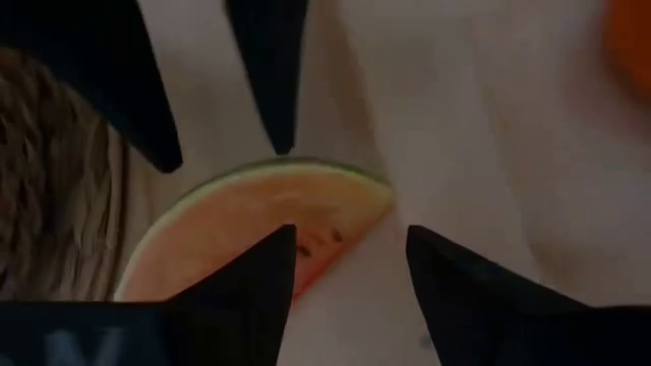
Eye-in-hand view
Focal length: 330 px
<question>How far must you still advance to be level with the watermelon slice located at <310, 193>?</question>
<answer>2.8 cm.</answer>
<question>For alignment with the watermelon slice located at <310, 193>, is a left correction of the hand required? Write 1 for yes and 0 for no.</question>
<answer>1</answer>
